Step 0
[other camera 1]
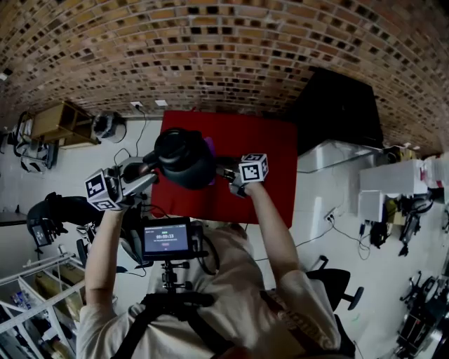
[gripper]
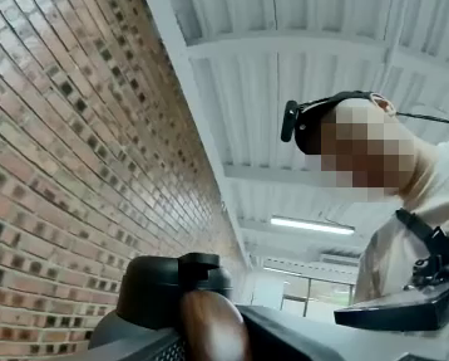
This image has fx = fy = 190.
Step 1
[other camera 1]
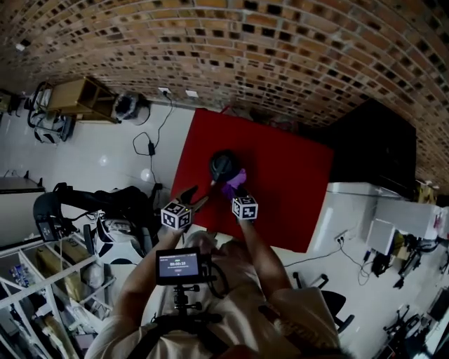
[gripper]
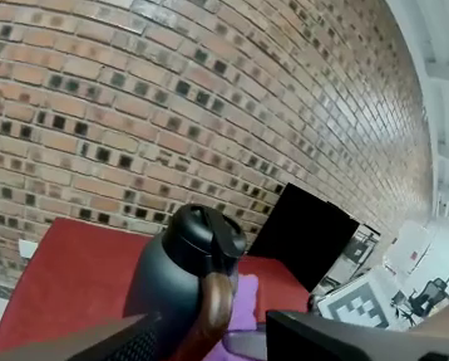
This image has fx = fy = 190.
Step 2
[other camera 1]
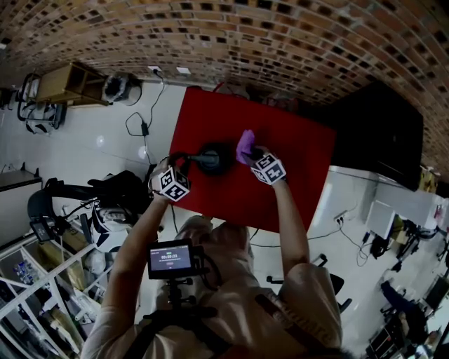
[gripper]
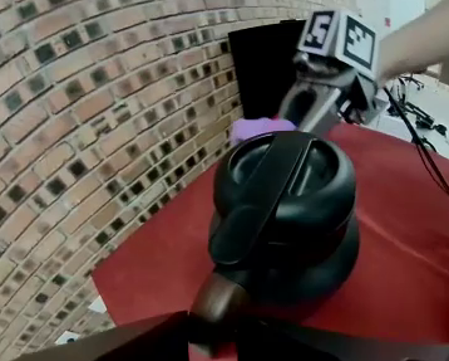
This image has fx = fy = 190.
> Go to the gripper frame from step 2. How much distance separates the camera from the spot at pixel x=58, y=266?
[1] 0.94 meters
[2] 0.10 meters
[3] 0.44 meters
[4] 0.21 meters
[3]
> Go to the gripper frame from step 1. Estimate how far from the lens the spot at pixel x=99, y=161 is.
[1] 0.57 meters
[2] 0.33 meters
[1]
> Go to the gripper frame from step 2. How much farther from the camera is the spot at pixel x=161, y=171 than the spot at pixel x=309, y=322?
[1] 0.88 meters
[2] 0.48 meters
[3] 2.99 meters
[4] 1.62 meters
[2]
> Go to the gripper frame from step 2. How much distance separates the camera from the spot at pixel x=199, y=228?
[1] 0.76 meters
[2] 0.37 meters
[2]
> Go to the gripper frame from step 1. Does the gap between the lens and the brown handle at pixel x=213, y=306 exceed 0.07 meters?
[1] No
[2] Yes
[2]
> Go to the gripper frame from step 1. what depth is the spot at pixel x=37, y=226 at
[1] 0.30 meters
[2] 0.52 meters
[2]
